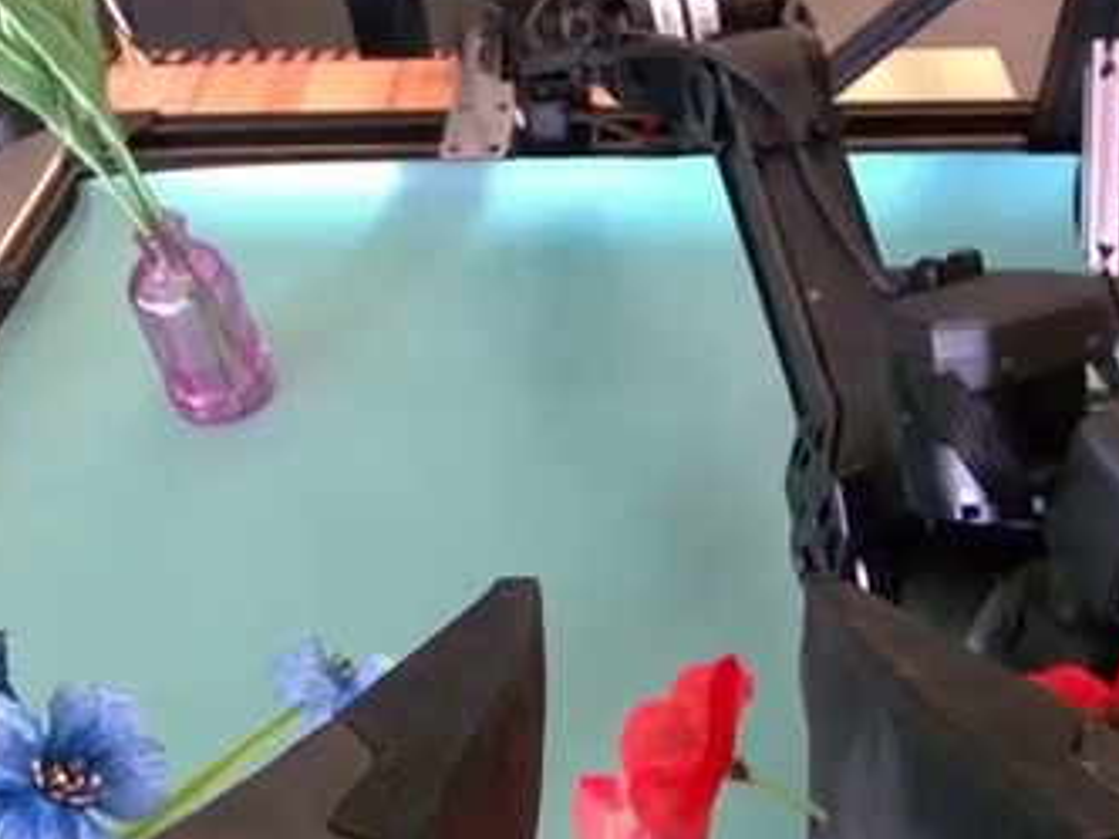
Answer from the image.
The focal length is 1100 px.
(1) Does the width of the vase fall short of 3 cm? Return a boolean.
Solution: false
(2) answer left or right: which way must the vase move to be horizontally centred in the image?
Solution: right
